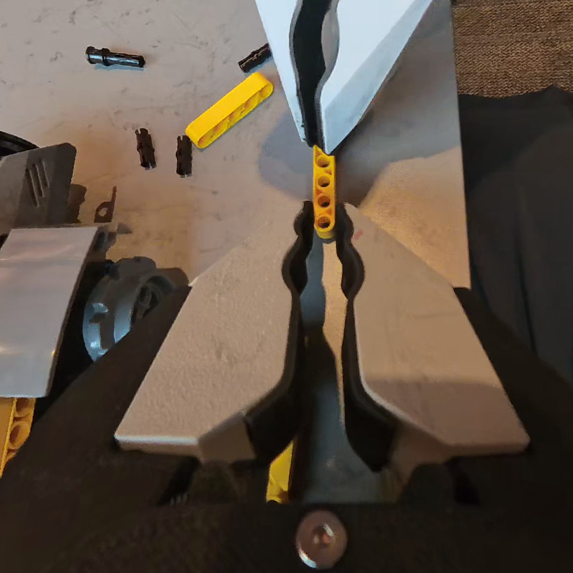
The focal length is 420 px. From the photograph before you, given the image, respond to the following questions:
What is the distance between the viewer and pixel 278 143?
16.4cm

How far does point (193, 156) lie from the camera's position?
0.562ft

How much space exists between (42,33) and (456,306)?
0.225m

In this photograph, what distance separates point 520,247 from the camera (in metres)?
0.237

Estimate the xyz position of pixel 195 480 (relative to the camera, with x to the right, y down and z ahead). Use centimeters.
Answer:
(-1.2, 2.6, 6.3)

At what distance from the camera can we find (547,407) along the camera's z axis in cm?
6.8

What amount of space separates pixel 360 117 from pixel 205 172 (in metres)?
0.069

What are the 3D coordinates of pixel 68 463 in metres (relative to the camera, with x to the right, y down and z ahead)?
(-0.031, 0.025, 0.068)

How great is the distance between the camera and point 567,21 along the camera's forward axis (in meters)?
0.814

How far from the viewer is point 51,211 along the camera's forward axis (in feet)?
0.472

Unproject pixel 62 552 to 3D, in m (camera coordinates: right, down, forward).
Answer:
(-0.027, 0.032, 0.058)

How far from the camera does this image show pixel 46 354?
98 millimetres

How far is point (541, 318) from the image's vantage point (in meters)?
0.233

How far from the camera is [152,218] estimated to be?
17.0 centimetres
